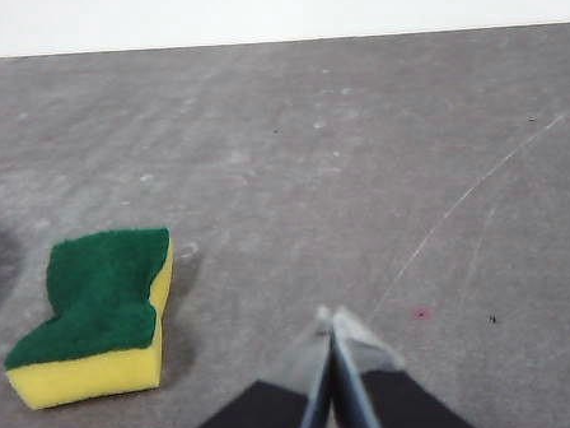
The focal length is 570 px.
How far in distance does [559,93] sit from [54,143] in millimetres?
483

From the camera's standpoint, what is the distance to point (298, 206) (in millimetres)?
416

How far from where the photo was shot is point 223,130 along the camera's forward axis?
0.551 meters

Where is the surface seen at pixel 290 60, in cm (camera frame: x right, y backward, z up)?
(0.7, -70.8, 18.9)

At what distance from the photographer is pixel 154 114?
0.610 m

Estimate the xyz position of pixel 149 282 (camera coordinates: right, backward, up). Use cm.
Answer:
(-7.2, -31.5, -3.7)

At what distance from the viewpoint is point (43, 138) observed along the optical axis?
59.1 cm

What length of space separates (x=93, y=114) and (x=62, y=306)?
1.197ft

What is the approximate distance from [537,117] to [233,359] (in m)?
0.348

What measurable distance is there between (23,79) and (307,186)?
507 millimetres

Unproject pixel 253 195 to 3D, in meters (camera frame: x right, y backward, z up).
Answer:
(-0.023, -0.438, 0.014)

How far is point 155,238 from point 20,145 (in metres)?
0.310

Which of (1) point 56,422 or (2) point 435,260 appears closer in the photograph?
(1) point 56,422

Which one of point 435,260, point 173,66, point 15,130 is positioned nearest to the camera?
point 435,260

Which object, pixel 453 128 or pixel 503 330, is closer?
pixel 503 330

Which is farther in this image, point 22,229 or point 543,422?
point 22,229

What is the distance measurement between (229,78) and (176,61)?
11.9 centimetres

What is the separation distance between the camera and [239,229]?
0.401 m

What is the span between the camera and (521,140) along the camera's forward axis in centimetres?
45.3

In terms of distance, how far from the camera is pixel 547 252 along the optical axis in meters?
0.331

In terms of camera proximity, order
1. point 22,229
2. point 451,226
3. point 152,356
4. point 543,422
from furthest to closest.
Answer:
point 22,229 > point 451,226 > point 152,356 > point 543,422

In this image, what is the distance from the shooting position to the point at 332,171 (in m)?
0.454

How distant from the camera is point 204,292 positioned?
34.8cm
